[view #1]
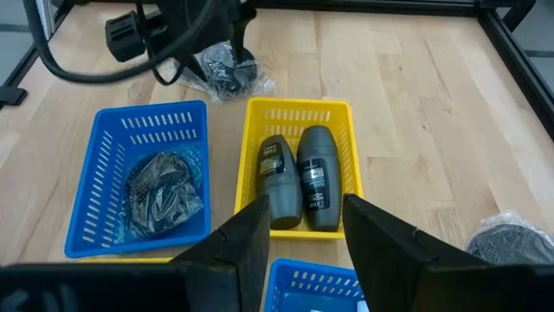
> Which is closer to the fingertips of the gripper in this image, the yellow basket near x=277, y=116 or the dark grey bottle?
dark grey bottle
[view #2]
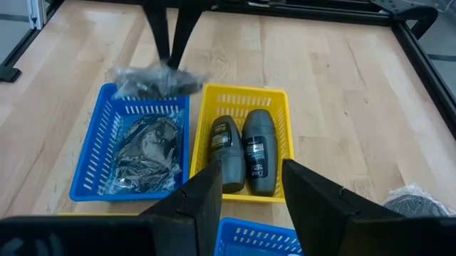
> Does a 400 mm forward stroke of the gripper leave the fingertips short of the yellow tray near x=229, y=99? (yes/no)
no
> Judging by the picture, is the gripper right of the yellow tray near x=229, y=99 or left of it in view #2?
right
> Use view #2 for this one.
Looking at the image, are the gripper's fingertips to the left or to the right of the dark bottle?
right
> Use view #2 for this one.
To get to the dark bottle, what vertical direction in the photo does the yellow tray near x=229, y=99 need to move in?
down
